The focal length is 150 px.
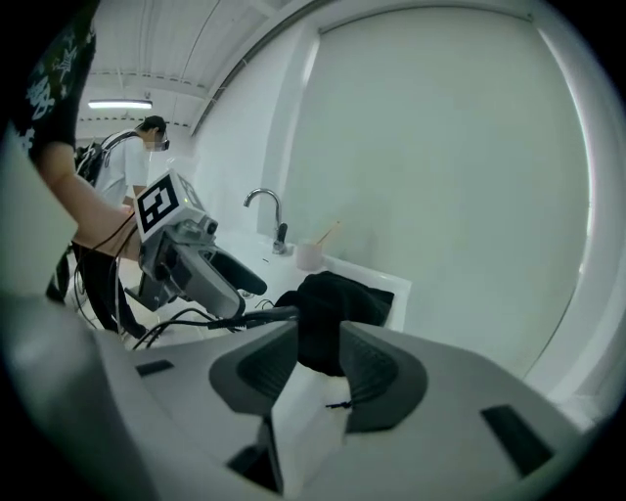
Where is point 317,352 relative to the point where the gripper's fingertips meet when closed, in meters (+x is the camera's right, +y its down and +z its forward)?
(0.007, 0.102, 0.089)

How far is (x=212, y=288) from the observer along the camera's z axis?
0.12 meters

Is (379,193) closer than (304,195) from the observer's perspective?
Yes

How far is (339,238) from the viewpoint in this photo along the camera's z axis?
620 millimetres

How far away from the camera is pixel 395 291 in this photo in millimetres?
388

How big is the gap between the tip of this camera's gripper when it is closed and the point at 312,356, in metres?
0.14

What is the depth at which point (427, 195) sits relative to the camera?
0.41 metres

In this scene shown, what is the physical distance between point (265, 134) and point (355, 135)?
1.535 ft

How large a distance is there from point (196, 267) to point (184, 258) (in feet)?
0.05

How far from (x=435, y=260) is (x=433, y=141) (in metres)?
0.42

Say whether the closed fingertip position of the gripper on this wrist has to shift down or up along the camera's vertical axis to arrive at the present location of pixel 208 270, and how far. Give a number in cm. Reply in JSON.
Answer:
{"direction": "up", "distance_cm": 3.2}

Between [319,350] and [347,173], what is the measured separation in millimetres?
601

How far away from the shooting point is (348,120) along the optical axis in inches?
20.34

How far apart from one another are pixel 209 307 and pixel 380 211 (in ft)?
1.83

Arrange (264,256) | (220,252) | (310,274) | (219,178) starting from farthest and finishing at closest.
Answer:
(219,178), (264,256), (310,274), (220,252)

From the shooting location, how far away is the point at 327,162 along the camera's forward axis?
605mm

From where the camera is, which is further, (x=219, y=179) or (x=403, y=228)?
(x=219, y=179)

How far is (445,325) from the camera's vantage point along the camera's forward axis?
415mm

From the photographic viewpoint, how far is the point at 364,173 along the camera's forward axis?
0.53 metres

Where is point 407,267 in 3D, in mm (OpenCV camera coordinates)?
(327, 66, 487)

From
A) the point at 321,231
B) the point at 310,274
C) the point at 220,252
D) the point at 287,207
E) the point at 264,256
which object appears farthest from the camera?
the point at 287,207

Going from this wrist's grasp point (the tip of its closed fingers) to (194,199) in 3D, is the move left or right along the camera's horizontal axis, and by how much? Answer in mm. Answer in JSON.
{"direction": "left", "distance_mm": 151}

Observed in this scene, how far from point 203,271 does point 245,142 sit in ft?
3.42

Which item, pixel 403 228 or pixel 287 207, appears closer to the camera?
pixel 403 228

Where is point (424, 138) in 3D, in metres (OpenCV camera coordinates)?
(0.377, -0.389, 0.376)

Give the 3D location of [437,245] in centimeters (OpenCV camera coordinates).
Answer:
(40.7, -1.4, 42.0)

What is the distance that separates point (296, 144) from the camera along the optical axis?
687 millimetres
